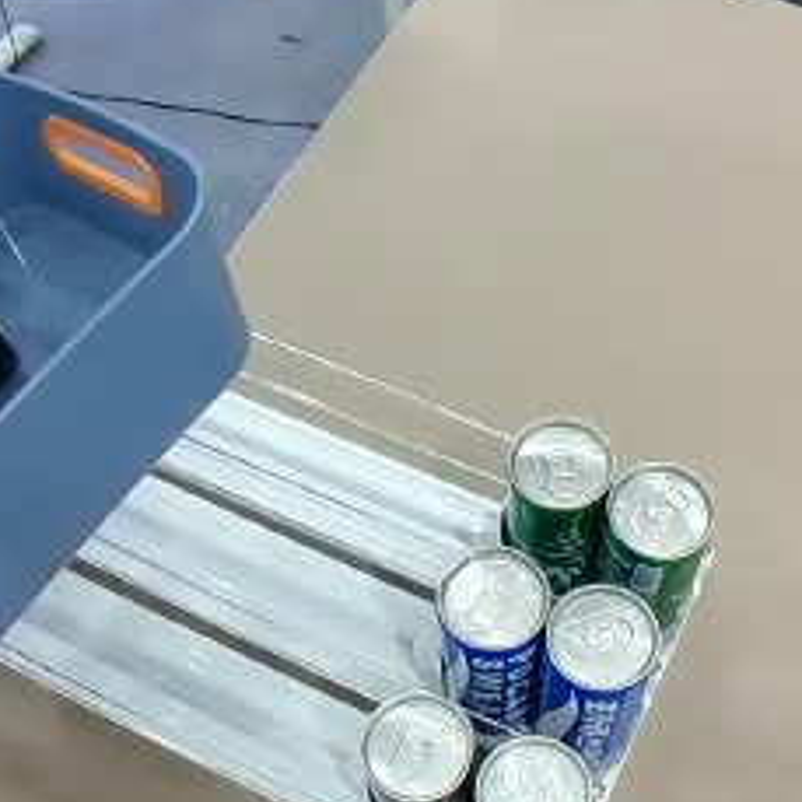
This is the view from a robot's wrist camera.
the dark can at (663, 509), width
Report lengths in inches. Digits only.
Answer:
1.9
